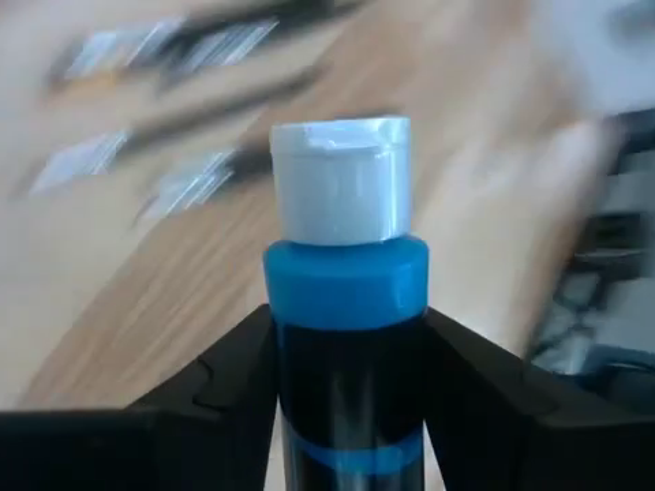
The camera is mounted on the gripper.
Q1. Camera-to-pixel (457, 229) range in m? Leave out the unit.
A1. 0.283

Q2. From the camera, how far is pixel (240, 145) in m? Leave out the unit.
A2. 0.201

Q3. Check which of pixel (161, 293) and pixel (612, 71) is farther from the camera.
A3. pixel (612, 71)

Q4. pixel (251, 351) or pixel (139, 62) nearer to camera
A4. pixel (251, 351)

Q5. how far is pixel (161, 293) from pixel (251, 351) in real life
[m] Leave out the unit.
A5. 0.114

